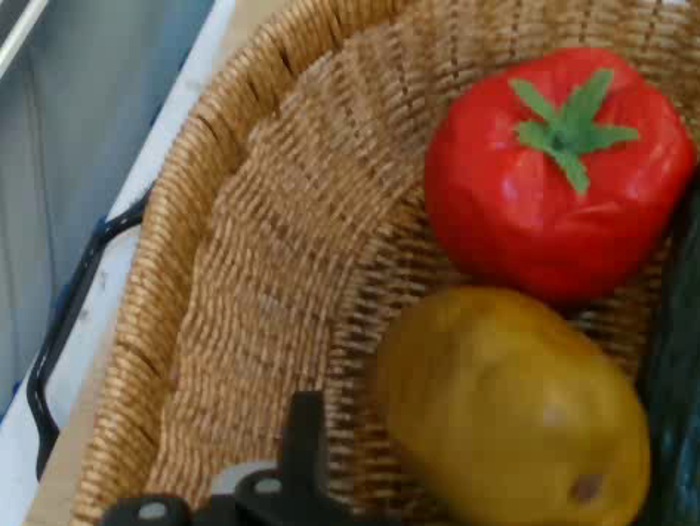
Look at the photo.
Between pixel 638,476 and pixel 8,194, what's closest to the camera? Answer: pixel 638,476
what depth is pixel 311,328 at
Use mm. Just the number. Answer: 299
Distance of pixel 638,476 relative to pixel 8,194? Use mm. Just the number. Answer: 529
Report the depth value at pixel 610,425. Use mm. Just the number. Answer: 208
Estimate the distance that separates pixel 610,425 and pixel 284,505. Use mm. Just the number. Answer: 112
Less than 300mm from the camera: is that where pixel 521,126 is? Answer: Yep
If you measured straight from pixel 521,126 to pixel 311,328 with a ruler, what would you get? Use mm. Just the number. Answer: 97
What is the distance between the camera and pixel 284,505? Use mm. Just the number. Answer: 120
